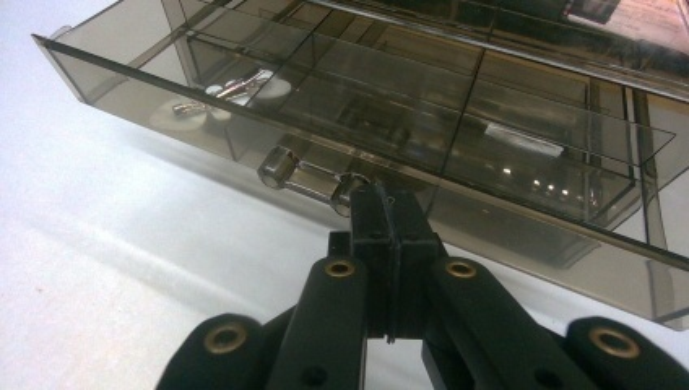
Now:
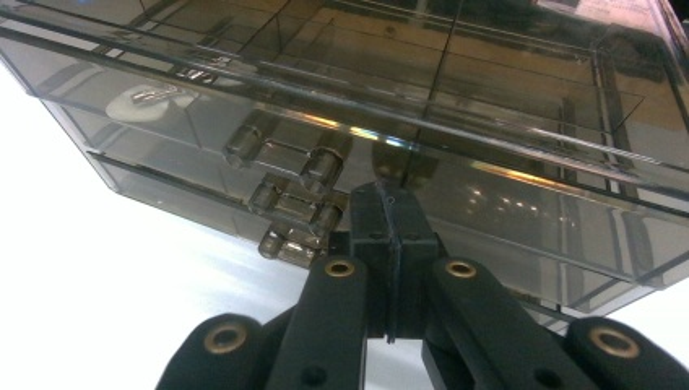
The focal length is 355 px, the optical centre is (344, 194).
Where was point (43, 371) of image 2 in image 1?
[160, 250]
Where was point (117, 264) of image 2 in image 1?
[211, 181]
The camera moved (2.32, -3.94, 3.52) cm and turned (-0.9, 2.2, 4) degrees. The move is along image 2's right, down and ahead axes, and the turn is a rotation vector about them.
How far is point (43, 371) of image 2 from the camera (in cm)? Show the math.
Match in image 1: (160, 250)
Lens distortion: small
Corrected for the turn = (160, 250) rotated by (0.9, -2.2, -4) degrees = (147, 259)
Disparity in y = 259 - 371 = -112 px
Pixels from centre = 259 - 194 = 65 px
Depth = (focal length * move down - pixels from centre * move ahead) / disparity = (355 * (-3.94) - 65 * 3.52) / (-112) = (-1398.7 - 228.8) / (-112) = -1627.5 / (-112) = 14.5 cm
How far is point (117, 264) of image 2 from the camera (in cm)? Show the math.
Match in image 1: (211, 181)
Lens distortion: small
Corrected for the turn = (211, 181) rotated by (0.9, -2.2, -4) degrees = (194, 185)
Disparity in y = 185 - 264 = -79 px
Pixels from centre = 185 - 194 = -9 px
Depth = (focal length * move down - pixels from centre * move ahead) / disparity = (355 * (-3.94) - (-9) * 3.52) / (-79) = (-1398.7 - (-31.68)) / (-79) = -1367.02 / (-79) = 17.3 cm
